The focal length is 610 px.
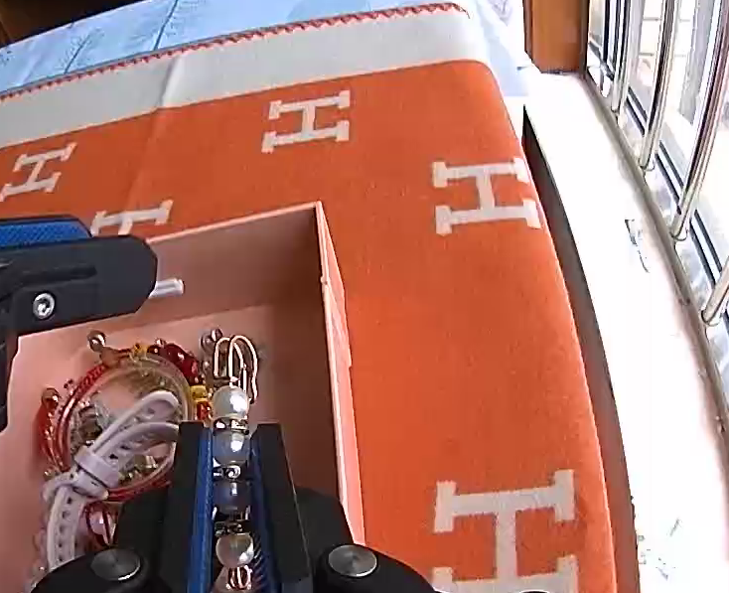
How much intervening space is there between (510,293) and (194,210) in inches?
6.55

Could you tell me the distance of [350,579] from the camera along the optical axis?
77 mm

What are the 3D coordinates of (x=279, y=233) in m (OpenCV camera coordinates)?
(-0.032, -0.024, 0.229)

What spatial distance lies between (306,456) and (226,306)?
0.079 m

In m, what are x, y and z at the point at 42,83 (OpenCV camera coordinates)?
(-0.263, -0.182, 0.432)

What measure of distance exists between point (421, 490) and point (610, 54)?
0.931m

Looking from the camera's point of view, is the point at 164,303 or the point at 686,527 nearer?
the point at 164,303

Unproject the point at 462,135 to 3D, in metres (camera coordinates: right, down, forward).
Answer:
(0.054, -0.084, 0.313)

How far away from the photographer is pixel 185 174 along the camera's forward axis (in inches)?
12.79

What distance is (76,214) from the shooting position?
1.050 ft

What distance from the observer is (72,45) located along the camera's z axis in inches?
18.55

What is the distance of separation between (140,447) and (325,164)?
0.180m

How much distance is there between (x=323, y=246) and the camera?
0.683ft

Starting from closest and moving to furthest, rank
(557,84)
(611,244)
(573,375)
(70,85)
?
(573,375) < (70,85) < (611,244) < (557,84)

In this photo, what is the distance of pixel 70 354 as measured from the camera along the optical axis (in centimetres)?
24.7

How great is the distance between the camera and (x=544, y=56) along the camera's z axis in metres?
0.937

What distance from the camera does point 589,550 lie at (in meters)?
0.185

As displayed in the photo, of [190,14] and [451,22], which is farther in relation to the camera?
[190,14]

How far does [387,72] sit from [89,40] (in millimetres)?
298

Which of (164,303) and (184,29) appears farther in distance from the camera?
(184,29)

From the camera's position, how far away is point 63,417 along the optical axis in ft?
0.717

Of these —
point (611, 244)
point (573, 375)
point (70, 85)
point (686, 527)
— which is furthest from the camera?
point (611, 244)

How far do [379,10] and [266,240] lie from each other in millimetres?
260
